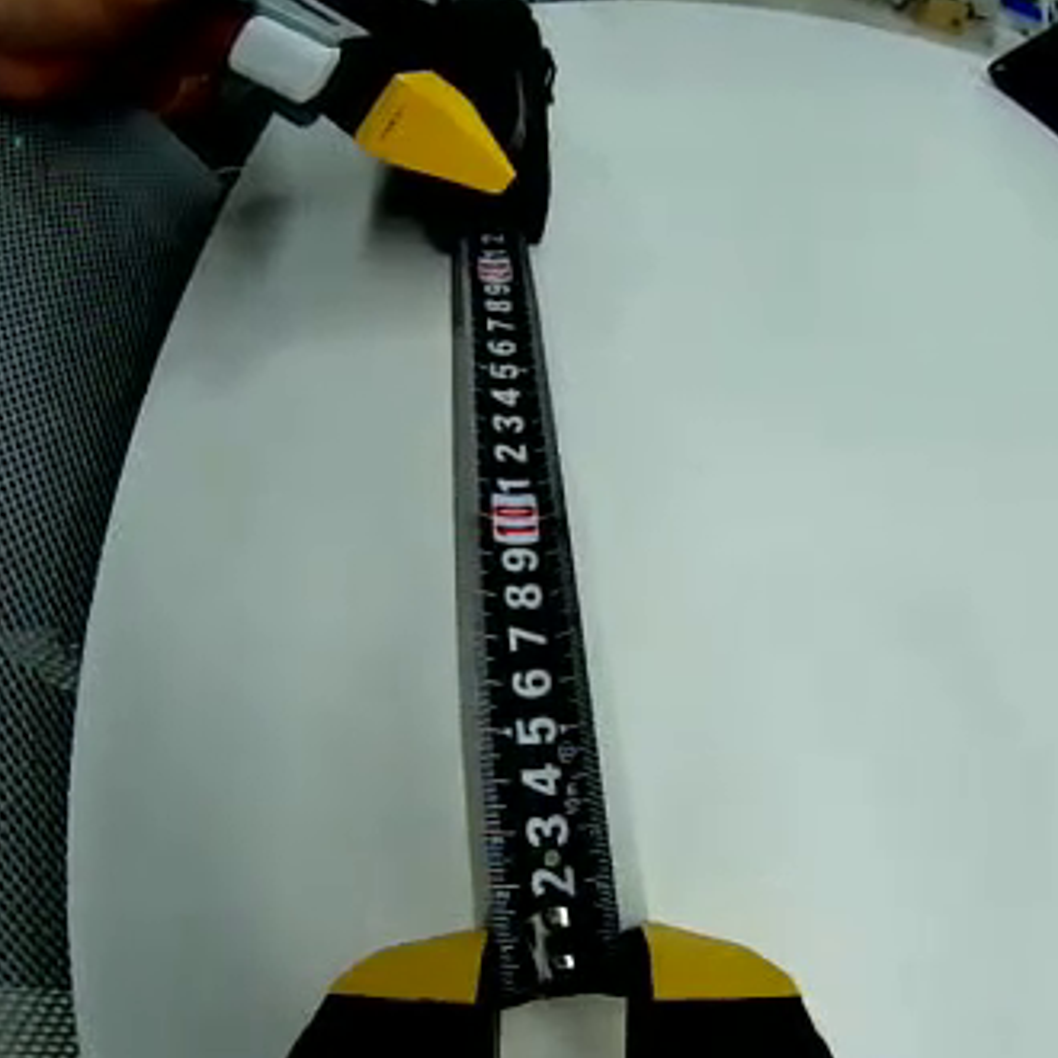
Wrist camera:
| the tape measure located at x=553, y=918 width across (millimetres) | 24 |
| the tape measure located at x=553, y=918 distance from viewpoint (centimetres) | 11 |
